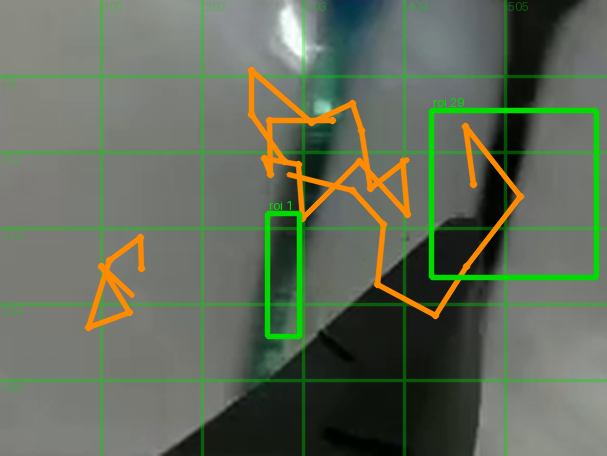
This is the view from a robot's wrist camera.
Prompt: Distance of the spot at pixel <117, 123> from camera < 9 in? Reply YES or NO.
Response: YES

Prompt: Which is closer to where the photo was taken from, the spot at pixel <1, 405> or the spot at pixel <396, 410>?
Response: the spot at pixel <396, 410>

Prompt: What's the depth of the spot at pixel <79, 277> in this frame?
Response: 5.4 in

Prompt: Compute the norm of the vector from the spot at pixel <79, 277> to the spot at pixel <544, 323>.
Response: 2.5 in

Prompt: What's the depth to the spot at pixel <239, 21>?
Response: 5.0 in

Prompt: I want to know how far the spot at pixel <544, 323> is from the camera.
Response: 4.9 in

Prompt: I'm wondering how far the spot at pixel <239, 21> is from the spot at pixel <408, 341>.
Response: 2.5 in

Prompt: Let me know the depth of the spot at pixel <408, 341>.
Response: 3.0 in

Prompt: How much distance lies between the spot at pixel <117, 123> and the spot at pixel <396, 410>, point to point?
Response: 3.1 in

